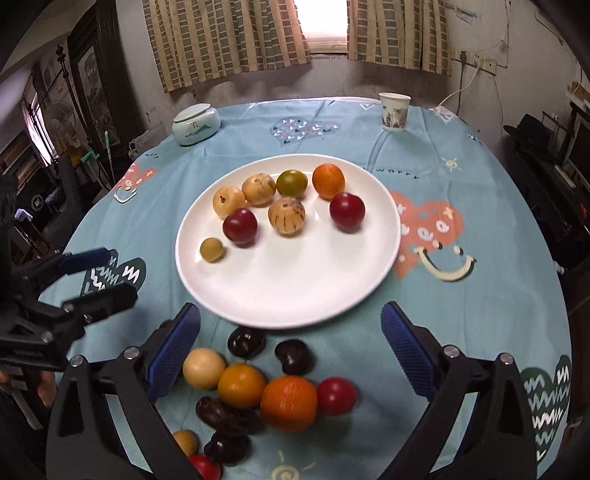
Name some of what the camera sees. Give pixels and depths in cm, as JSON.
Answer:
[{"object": "pale tan fruit", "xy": [229, 201], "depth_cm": 27.2}, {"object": "lidded ceramic jar", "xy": [196, 124], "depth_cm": 47.5}, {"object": "paper cup", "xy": [395, 111], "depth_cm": 38.6}, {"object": "striped tan fruit", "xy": [287, 216], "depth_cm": 23.9}, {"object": "white plate", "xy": [295, 292], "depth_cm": 21.4}]

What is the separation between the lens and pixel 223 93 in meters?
1.05

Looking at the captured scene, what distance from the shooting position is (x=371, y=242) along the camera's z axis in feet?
0.77

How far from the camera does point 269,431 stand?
136 mm

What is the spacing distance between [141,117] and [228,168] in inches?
60.44

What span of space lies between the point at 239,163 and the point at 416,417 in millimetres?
448

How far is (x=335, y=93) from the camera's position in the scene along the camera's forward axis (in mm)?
945

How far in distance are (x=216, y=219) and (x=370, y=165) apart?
0.25 meters

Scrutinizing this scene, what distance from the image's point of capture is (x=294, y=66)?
87.5cm

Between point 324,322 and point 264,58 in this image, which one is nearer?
point 324,322

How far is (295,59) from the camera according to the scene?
0.80m

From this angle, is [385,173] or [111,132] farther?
[111,132]

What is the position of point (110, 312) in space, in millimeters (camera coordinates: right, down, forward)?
(-106, 41, 96)

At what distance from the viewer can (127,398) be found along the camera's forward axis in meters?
0.04

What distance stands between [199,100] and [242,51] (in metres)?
0.50

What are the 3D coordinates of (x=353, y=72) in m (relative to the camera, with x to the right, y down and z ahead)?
(0.293, -0.805, 0.831)

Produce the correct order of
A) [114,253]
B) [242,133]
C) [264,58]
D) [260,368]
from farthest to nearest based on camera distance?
[264,58]
[242,133]
[114,253]
[260,368]

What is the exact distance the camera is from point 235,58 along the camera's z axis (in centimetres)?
79.5
